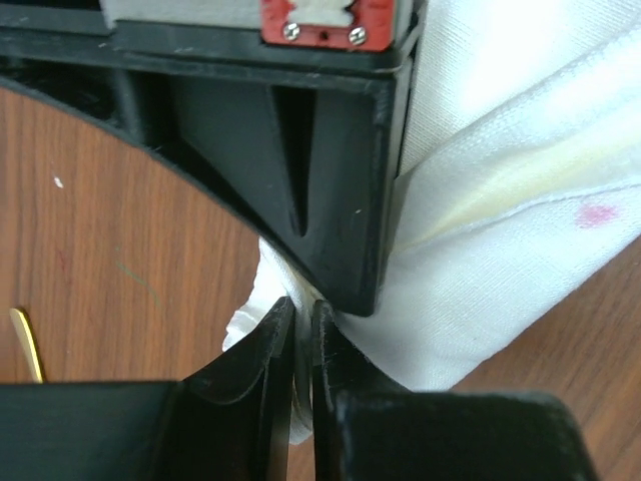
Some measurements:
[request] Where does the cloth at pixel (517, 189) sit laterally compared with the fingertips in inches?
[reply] right 2.6
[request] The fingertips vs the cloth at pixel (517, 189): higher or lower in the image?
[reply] lower
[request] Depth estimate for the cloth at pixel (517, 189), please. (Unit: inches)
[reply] 4.6
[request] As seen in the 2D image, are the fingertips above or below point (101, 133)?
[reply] below
